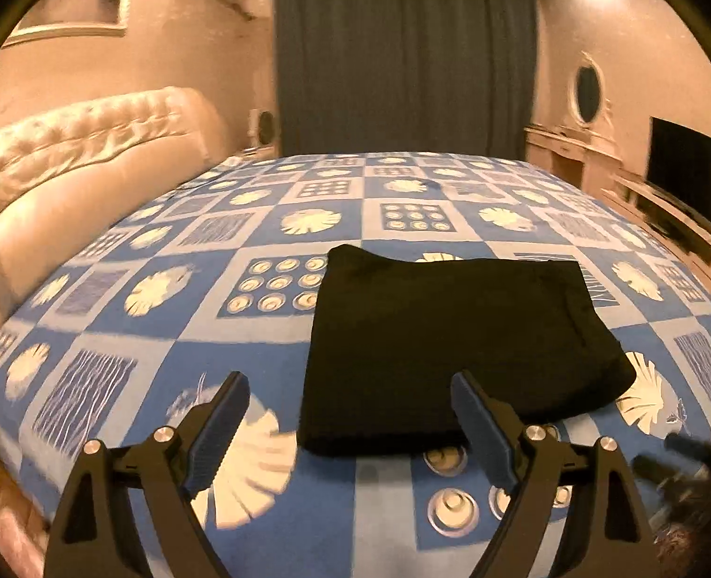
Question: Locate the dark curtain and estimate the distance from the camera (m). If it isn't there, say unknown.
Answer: x=405, y=66, 2.266 meters

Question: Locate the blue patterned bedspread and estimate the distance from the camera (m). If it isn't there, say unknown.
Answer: x=170, y=329, 0.317 meters

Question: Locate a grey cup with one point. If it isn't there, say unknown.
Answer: unknown

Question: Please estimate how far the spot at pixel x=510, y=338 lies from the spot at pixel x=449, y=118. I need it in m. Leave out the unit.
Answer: 3.094

